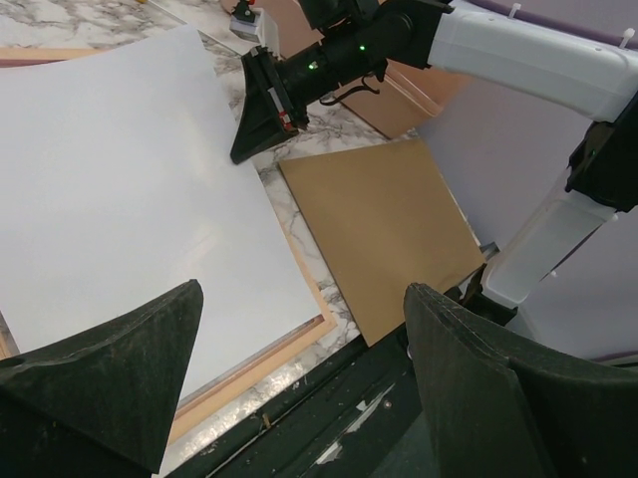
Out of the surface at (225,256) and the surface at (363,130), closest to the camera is the surface at (225,256).
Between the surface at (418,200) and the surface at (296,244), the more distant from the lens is the surface at (418,200).
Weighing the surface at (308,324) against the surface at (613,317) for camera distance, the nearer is the surface at (308,324).
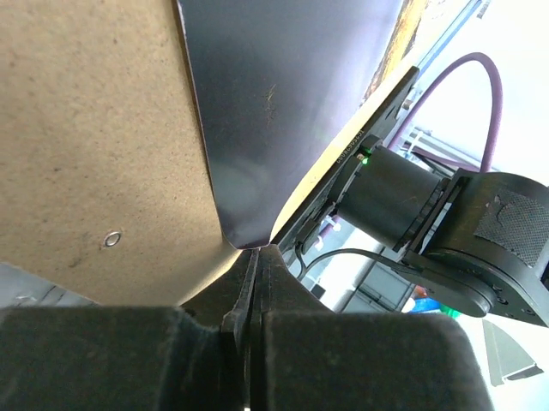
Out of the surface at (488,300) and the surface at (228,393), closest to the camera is the surface at (228,393).
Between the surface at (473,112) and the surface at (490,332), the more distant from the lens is the surface at (490,332).
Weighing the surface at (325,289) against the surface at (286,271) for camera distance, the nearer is the surface at (286,271).
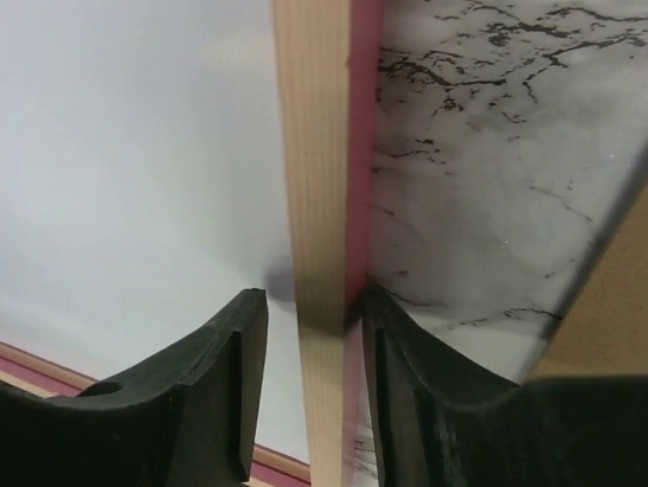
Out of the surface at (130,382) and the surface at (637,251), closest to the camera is the surface at (130,382).
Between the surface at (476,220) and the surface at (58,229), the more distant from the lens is the surface at (58,229).
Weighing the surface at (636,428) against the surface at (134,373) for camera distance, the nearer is the surface at (636,428).
